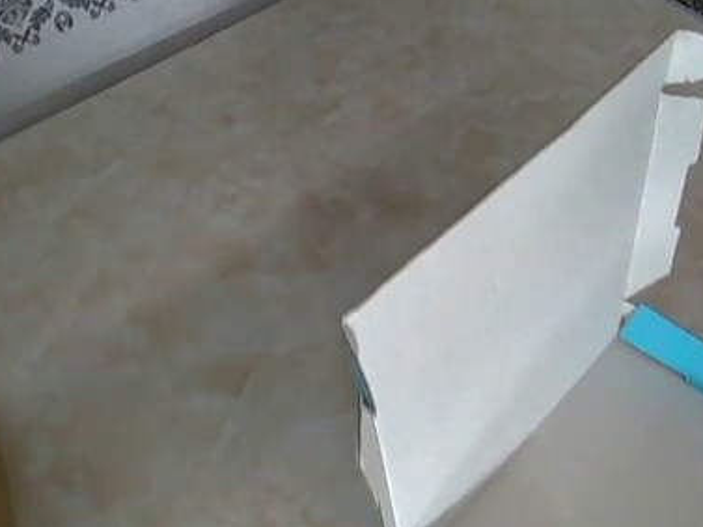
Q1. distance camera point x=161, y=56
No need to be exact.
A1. 23 inches

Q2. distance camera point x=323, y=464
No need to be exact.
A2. 14 inches

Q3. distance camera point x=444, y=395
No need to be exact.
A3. 11 inches

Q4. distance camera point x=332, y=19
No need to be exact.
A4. 24 inches

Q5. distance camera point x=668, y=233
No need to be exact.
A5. 15 inches

